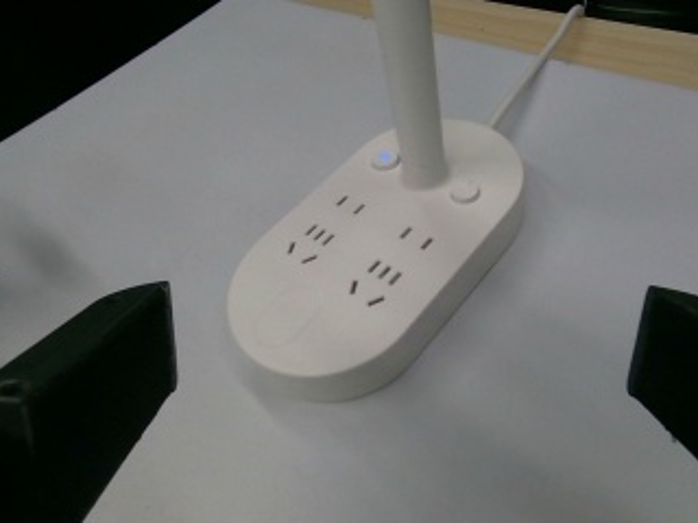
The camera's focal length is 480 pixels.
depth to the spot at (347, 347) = 20.0 cm
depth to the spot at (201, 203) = 33.1 cm
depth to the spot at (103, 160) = 39.7 cm
